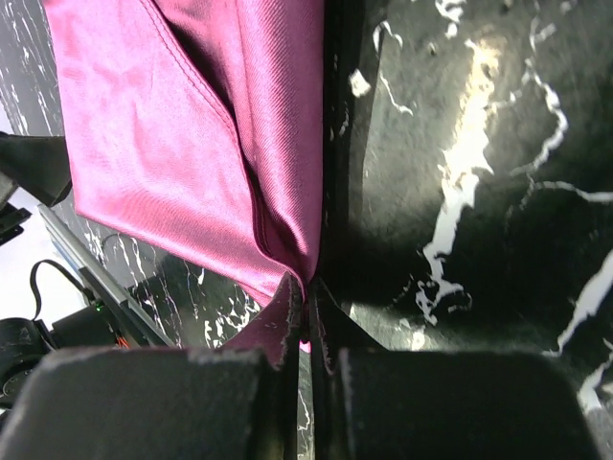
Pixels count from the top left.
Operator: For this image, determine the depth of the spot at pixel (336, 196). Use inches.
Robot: 5.0
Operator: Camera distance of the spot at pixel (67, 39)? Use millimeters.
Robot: 210
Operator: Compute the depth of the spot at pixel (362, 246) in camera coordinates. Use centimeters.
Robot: 12.6
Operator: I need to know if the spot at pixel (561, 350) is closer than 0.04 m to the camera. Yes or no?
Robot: No.
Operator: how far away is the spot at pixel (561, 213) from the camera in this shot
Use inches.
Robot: 3.1
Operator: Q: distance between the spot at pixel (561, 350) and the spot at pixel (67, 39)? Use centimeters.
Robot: 27.0
